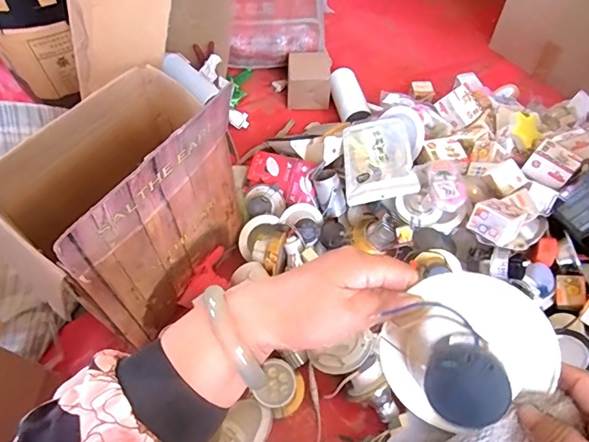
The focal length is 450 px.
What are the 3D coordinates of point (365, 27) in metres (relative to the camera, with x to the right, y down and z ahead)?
(0.227, -0.620, 1.429)

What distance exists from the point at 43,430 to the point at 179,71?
3.104ft

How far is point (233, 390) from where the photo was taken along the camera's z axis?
0.997ft

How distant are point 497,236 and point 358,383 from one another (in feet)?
1.14

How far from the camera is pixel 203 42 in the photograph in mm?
1131

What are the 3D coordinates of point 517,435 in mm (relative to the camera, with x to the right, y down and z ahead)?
(137, 131, 273)

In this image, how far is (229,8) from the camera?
1.08m

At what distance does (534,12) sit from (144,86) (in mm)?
1076

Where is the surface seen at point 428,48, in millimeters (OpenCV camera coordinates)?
(417, -537, 1388)

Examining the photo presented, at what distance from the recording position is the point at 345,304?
10.63 inches

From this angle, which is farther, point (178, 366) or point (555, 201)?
point (555, 201)

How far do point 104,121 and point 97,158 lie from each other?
0.07 metres

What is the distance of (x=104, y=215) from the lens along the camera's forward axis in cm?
50.0

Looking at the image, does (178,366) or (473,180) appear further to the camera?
(473,180)

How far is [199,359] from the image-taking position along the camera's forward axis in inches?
11.09

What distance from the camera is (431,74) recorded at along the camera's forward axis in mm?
1314

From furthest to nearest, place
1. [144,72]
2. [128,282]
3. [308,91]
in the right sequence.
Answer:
[308,91], [144,72], [128,282]

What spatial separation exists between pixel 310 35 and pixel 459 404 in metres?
1.12

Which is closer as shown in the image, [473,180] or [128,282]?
[128,282]

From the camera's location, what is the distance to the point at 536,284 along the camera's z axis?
2.704 ft

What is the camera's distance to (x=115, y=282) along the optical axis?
2.055 ft

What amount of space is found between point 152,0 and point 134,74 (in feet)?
0.40

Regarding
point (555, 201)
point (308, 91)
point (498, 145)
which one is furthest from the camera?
point (308, 91)
